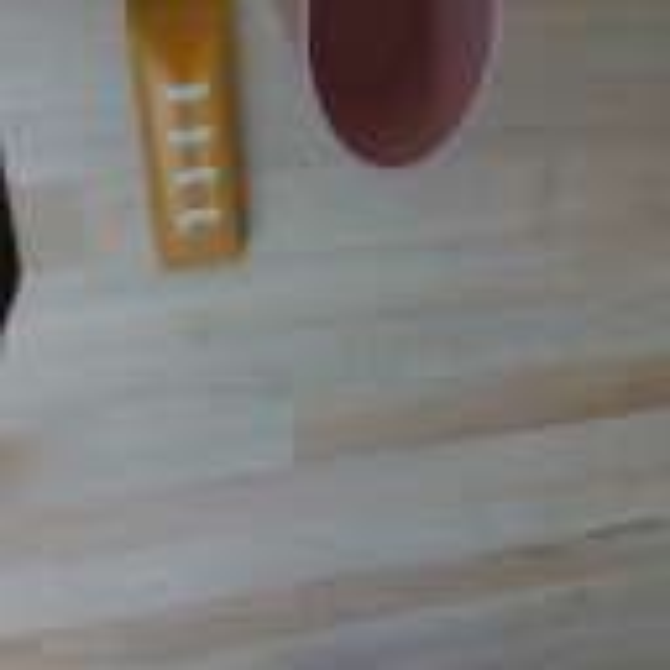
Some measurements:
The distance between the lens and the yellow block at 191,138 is twelve inches.
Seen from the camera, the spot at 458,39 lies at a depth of eleven inches.
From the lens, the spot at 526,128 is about fifteen inches away.
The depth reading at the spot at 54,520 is sixteen inches.
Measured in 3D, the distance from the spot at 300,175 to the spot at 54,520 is eight inches.
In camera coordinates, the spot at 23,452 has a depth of fifteen inches.
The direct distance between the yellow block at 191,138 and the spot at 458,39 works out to five inches.
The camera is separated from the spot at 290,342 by fifteen inches.
